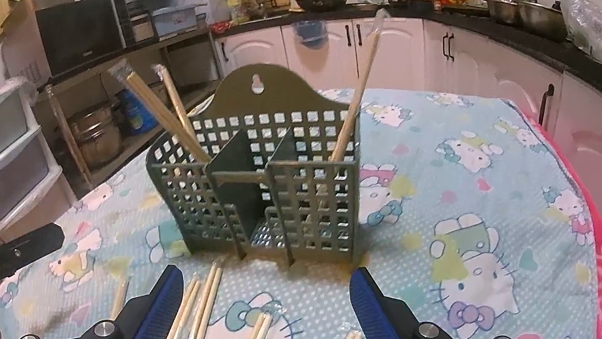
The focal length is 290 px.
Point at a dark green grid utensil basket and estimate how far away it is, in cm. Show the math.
Pixel: (249, 194)
Edge pixels: (251, 254), (254, 65)
Apparent size = √((254 − 251)² + (254 − 65)²) = 189 px
Actual size ≈ 17.2 cm
Distance = focal length × actual size / apparent size = 290 × 17.2 / 189 = 26.4 cm
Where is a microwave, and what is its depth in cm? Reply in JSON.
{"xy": [56, 40], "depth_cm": 65.1}
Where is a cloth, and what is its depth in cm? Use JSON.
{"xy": [478, 228], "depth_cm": 22.8}
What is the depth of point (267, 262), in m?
0.27
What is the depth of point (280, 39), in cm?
149.2
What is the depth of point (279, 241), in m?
0.25
